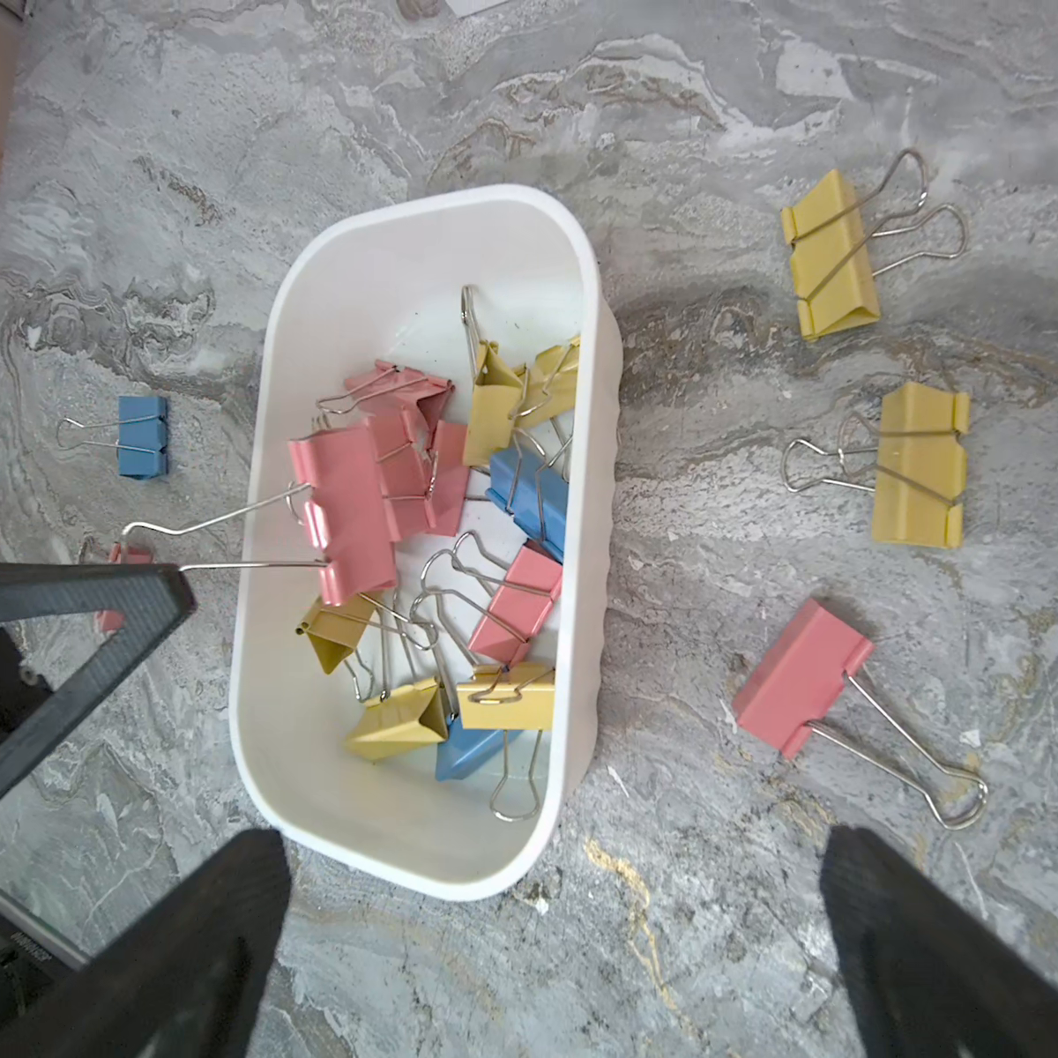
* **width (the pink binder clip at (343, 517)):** 2.5 centimetres
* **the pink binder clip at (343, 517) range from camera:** 18.8 centimetres
